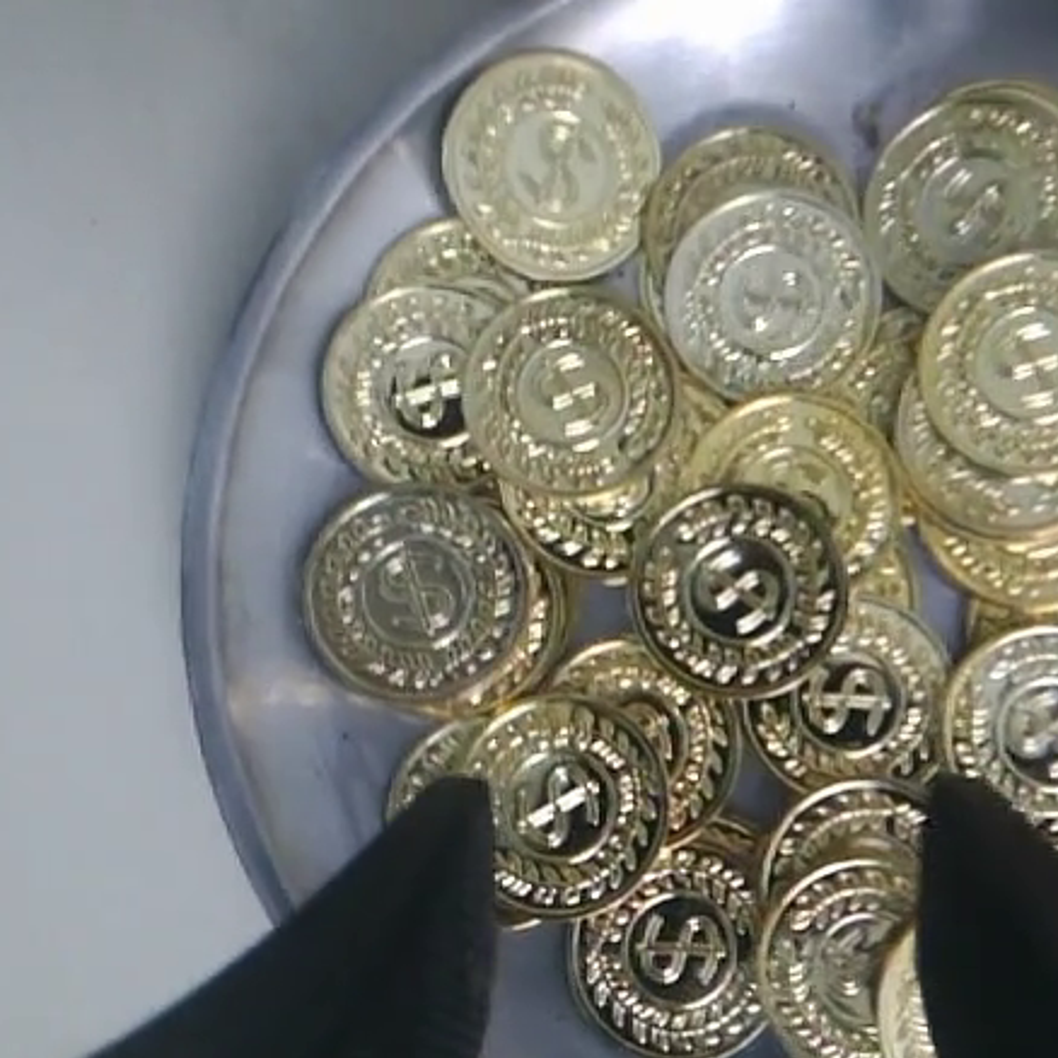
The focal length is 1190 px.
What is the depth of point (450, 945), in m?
0.099
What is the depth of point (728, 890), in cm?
18.6
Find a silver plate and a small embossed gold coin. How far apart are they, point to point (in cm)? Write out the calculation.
Silver plate: at (841, 71), depth ≈ 19.4 cm
Small embossed gold coin: at (551, 155), depth ≈ 18.8 cm
Gap across the image ≈ 4.9 cm
Depth gap = 19.4 - 18.8 = 0.6 cm
Straight-line distance = √(gap across the image² + depth gap²) = √(4.9² + 0.6²) = 4.9 cm
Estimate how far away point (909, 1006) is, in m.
0.176
